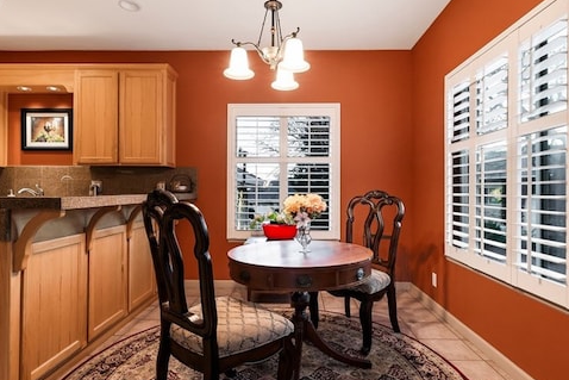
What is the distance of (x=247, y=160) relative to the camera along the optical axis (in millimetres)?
3783

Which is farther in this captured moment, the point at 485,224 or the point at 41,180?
the point at 41,180

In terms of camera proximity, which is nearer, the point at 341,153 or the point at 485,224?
the point at 485,224

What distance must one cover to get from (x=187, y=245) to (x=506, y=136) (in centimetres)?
328

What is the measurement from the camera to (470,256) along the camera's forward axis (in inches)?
99.1

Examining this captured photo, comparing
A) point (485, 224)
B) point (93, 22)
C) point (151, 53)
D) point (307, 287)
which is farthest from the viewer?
point (151, 53)

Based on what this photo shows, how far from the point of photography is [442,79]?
3093 mm

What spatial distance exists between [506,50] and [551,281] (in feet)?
4.73

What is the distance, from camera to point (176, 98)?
375 centimetres

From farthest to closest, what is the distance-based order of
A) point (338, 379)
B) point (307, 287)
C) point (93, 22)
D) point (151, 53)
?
point (151, 53) → point (93, 22) → point (338, 379) → point (307, 287)

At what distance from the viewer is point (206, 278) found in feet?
4.11

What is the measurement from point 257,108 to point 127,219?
193cm

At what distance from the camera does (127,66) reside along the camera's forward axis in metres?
3.40

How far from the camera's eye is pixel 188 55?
12.4ft

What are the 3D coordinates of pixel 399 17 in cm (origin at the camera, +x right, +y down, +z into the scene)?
(110, -168, 317)

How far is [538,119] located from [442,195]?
1315mm

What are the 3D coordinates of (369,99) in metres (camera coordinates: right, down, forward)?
(1.00, -1.08, 3.84)

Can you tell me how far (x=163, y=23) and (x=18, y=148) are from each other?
2416 mm

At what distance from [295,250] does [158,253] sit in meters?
0.87

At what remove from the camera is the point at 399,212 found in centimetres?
260

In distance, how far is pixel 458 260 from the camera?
8.90ft

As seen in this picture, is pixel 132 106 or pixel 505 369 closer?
pixel 505 369

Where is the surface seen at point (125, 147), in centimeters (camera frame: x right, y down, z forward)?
(-178, -48, 341)
